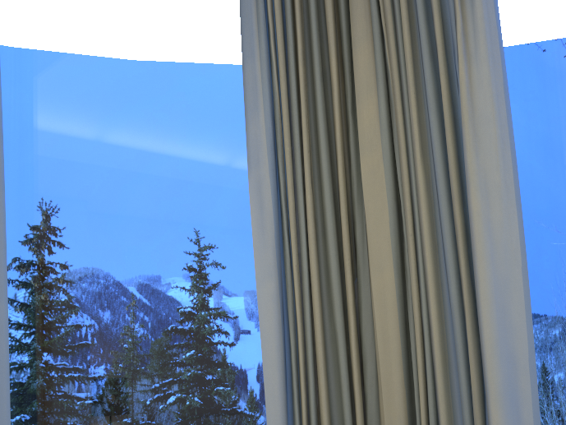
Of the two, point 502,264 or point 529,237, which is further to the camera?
point 529,237

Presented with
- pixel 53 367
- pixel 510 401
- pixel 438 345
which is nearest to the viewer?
pixel 510 401

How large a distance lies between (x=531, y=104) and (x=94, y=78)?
1000 mm

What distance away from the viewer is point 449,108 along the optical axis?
1.40 metres

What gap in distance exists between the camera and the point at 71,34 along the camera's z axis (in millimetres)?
1800

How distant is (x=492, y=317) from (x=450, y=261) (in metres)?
0.15

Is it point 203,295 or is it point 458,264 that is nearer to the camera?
point 458,264

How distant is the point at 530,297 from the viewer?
127 centimetres

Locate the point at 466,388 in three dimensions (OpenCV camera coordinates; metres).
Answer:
(0.33, 0.32, 1.30)

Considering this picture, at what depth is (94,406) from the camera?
5.27ft

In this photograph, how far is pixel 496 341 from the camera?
1241mm

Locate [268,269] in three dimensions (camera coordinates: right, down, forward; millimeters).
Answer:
(-31, 119, 1515)

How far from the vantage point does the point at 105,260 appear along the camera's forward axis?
168 cm

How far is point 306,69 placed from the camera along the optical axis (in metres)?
1.64

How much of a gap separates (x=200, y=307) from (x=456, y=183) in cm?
64

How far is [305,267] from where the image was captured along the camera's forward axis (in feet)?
5.00

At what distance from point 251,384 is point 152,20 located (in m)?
0.90

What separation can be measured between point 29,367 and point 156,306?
12.7 inches

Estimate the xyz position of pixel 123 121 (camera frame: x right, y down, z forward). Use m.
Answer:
(-0.38, -0.21, 1.74)

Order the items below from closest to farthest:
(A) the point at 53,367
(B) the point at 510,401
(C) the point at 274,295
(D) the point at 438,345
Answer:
(B) the point at 510,401
(D) the point at 438,345
(C) the point at 274,295
(A) the point at 53,367

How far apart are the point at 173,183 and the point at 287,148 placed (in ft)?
0.98

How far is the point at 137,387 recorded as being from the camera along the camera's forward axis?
1.61 m

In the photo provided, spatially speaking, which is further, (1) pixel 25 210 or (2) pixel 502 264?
(1) pixel 25 210
